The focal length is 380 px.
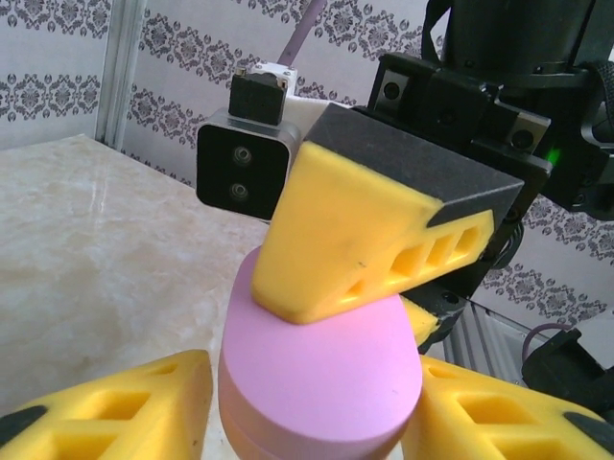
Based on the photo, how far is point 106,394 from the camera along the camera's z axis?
6.9 cm

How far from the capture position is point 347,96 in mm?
623

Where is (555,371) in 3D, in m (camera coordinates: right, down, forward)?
(0.245, 0.132, 0.357)

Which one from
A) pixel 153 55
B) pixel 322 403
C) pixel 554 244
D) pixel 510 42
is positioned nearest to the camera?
pixel 322 403

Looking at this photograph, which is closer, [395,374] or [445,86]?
[395,374]

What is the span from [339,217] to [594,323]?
39.8cm

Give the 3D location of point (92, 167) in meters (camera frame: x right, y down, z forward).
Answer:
(-0.335, -0.106, 0.603)

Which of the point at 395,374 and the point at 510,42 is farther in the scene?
the point at 510,42

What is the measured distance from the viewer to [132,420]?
60mm

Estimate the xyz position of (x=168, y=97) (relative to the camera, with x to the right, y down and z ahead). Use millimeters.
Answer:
(-248, -255, 704)

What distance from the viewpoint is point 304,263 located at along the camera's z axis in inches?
2.96

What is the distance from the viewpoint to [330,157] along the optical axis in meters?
0.078

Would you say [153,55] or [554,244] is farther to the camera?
[153,55]

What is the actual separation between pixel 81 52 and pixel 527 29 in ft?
2.255

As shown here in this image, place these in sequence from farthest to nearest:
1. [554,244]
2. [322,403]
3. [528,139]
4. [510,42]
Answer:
[554,244] > [510,42] > [528,139] > [322,403]

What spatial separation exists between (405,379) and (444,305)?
71 mm

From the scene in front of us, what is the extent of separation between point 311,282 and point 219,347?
34.5 cm

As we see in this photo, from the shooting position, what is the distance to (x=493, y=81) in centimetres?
16.5

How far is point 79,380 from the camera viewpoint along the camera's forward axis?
306 millimetres

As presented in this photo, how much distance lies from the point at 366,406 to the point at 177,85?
2.413 feet

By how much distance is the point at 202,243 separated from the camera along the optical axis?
1.766ft

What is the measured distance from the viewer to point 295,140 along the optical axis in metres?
0.162

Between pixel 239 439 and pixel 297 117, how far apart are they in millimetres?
134
